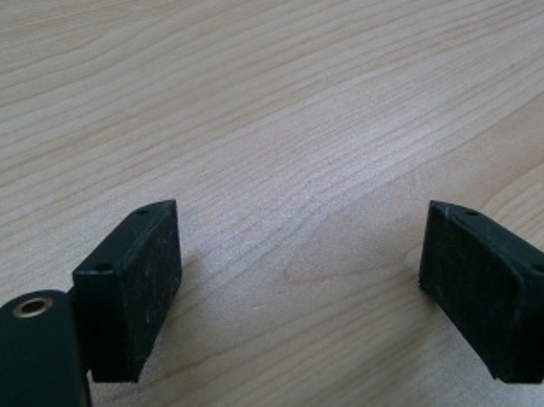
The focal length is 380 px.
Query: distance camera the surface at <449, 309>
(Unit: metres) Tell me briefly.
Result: About 0.082 meters.
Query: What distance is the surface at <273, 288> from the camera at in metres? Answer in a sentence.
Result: It's roughly 0.104 meters from the lens.
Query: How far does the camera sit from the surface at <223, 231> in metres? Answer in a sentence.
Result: It's about 0.113 meters away.
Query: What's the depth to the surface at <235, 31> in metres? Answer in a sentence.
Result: The depth is 0.160 meters.
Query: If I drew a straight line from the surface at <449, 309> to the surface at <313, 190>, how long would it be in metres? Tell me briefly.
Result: ~0.054 meters
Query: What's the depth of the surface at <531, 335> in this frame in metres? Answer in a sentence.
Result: I'd say 0.064 meters.
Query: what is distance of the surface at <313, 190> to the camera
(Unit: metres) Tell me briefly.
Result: 0.121 meters or so.
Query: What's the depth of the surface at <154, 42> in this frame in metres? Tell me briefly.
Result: Roughly 0.156 meters.
